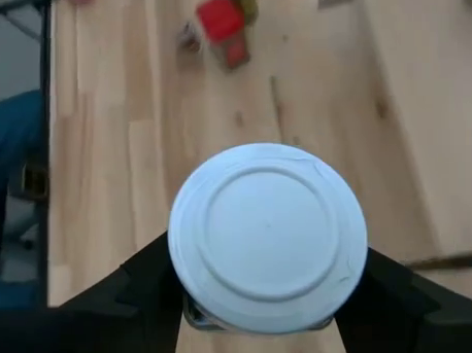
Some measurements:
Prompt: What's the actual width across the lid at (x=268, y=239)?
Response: 43mm

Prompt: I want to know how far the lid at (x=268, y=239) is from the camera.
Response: 71mm

